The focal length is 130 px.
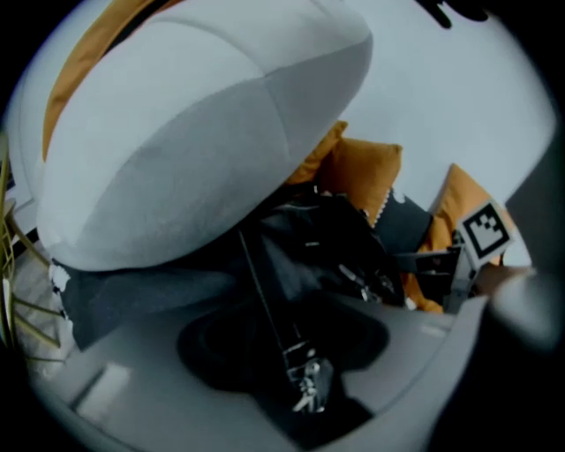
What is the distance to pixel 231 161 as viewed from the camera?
0.075 metres

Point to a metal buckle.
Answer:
(304,385)

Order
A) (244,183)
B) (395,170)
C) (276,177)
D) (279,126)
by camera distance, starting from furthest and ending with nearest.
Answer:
(395,170) → (276,177) → (244,183) → (279,126)

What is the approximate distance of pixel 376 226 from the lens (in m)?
0.365

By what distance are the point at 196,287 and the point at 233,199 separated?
0.585 ft

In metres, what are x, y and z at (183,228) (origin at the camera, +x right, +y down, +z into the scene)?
(-0.075, 0.001, 0.085)

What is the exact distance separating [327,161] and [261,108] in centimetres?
25.4

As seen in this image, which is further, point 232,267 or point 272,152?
point 232,267

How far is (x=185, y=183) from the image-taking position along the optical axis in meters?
0.062

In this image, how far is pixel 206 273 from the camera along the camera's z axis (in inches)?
8.29

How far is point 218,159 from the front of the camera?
2.65 inches

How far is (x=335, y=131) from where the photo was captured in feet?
0.799

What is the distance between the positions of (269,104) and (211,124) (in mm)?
37

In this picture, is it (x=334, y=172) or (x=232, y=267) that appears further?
(x=334, y=172)

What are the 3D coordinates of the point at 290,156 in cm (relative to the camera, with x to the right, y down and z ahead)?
(0.7, -6.8, 12.0)

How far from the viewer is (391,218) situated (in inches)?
13.86

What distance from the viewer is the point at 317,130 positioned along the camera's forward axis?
11.3 cm

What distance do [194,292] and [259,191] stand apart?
0.192 metres
